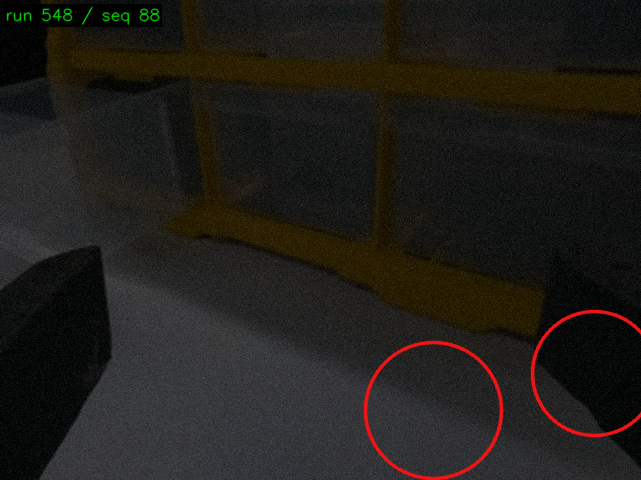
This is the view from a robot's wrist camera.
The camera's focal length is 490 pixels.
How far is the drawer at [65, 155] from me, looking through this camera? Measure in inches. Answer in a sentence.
The distance between the lens and the drawer at [65, 155] is 8.9 in.
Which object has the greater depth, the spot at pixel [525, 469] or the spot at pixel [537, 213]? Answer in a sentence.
From the camera's viewpoint, the farther of the spot at pixel [525, 469] and the spot at pixel [537, 213] is the spot at pixel [537, 213].
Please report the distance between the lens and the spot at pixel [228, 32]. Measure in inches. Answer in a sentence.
As far as I can tell, the spot at pixel [228, 32] is 10.3 in from the camera.
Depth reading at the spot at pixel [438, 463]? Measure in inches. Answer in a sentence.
The spot at pixel [438, 463] appears at a camera distance of 6.8 in.
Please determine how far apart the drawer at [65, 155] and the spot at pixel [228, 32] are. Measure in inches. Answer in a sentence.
The drawer at [65, 155] and the spot at pixel [228, 32] sit about 4.3 in from each other.
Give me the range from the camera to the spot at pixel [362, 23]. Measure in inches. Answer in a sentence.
In this image, the depth of the spot at pixel [362, 23] is roughly 8.7 in.
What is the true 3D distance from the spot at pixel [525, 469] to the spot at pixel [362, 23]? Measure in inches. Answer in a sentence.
The straight-line distance between the spot at pixel [525, 469] and the spot at pixel [362, 23] is 7.5 in.
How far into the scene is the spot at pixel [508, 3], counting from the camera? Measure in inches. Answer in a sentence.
The camera sees the spot at pixel [508, 3] at a depth of 7.4 in.
